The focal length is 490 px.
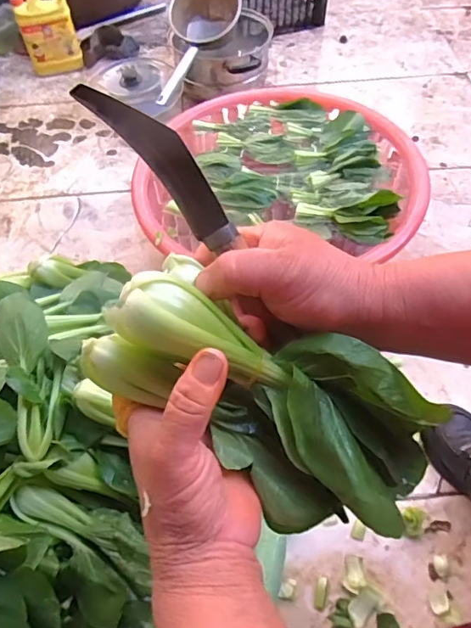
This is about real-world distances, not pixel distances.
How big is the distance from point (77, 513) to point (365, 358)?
14.61 inches

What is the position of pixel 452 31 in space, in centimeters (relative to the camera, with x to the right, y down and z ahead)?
(61.7, -80.2, 140.4)

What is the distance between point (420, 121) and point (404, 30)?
1.301 feet

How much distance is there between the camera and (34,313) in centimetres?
51.6

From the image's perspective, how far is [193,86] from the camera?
121.2 centimetres

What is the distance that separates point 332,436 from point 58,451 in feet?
1.047

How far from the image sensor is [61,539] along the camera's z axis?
490 mm

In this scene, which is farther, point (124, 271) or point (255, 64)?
point (255, 64)

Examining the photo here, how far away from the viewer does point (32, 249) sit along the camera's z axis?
1011 millimetres

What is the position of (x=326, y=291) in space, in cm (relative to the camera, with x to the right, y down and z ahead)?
(5.0, -1.2, 27.1)

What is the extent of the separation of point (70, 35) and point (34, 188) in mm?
476

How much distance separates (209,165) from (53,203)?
0.402m

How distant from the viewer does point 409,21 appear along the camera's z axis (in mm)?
1442

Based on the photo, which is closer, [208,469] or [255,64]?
[208,469]

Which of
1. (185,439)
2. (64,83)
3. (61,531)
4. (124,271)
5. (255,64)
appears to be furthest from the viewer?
(64,83)

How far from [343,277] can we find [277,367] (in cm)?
6.3

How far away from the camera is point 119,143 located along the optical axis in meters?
1.193

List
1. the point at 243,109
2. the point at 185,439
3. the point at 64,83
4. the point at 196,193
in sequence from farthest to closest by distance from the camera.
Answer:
the point at 64,83, the point at 243,109, the point at 196,193, the point at 185,439

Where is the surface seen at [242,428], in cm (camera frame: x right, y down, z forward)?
(0.4, 6.9, 29.4)

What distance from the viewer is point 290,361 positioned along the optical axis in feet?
0.936

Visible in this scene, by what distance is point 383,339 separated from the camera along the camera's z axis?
0.964 ft

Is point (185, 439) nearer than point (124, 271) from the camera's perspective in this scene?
Yes

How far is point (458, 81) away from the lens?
1.274 meters
